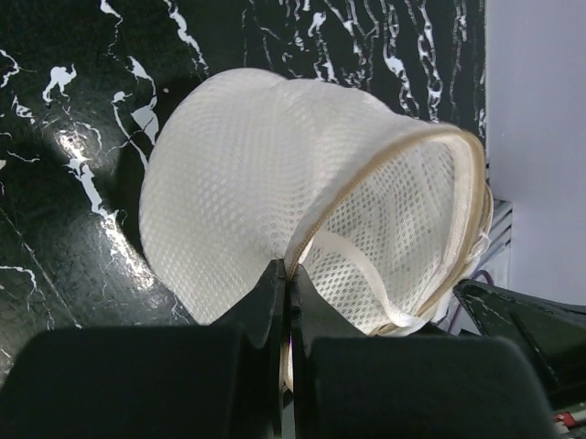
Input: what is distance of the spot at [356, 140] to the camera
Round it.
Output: 14 centimetres.
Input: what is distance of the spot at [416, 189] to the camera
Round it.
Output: 20 centimetres.
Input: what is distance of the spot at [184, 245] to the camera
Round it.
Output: 18 centimetres.
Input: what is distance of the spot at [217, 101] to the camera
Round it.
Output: 20 centimetres.
